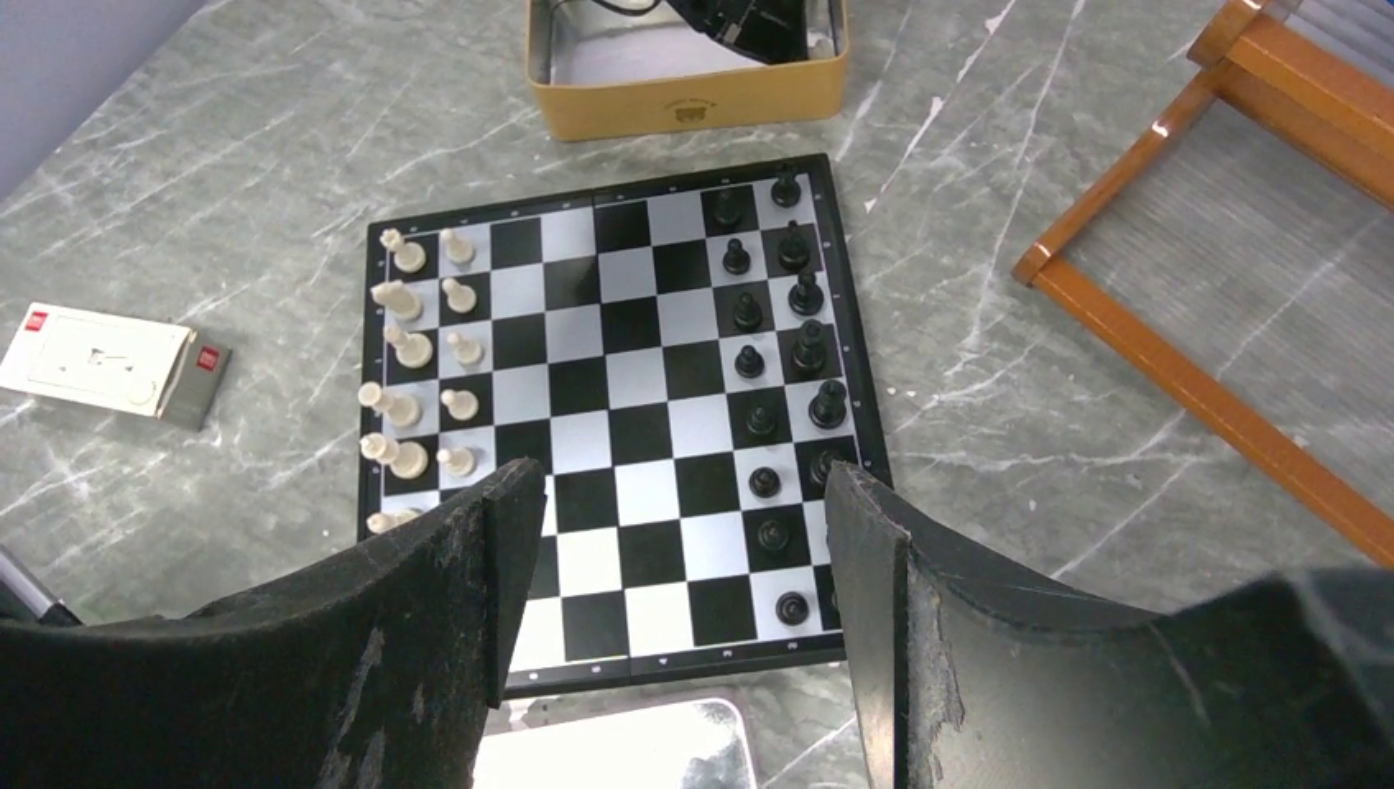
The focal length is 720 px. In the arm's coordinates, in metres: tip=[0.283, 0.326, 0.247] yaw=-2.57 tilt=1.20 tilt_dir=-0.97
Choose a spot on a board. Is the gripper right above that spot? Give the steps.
Board: at (617, 398)
Going straight down, the gripper lands at: (737, 570)
Gap right in the picture ≈ -0.064 m
Gap up in the picture ≈ 0.090 m
Picture right, in the arm's axes = (cos(yaw), sin(yaw)) = (cos(-2.57), sin(-2.57)) = (-0.841, -0.541)
Picture up, in the arm's axes = (-sin(yaw), cos(yaw)) = (0.541, -0.841)
Move = gap right × picture right + gap up × picture up = -0.064 × (-0.841, -0.541) + 0.090 × (0.541, -0.841) = (0.103, -0.041) m
Target = tip + move = (0.283, 0.326) + (0.103, -0.041) = (0.386, 0.285) m
Distance to move = √(0.103² + (-0.041)²) = 0.111 m
Lined up (within 0.02 m)? 0.111 ≥ 0.02, so no
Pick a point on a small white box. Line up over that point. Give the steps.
Small white box: at (132, 365)
Going straight down, the gripper lands at: (737, 570)
Gap right in the picture ≈ -0.342 m
Gap up in the picture ≈ 0.111 m
Picture right, in the arm's axes = (cos(yaw), sin(yaw)) = (cos(-2.57), sin(-2.57)) = (-0.841, -0.541)
Picture up, in the arm's axes = (-sin(yaw), cos(yaw)) = (0.541, -0.841)
Move = gap right × picture right + gap up × picture up = -0.342 × (-0.841, -0.541) + 0.111 × (0.541, -0.841) = (0.348, 0.092) m
Target = tip + move = (0.283, 0.326) + (0.348, 0.092) = (0.631, 0.418) m
Distance to move = √(0.348² + 0.092²) = 0.360 m
Lined up before moving (within 0.02 m)? 0.360 ≥ 0.02, so no
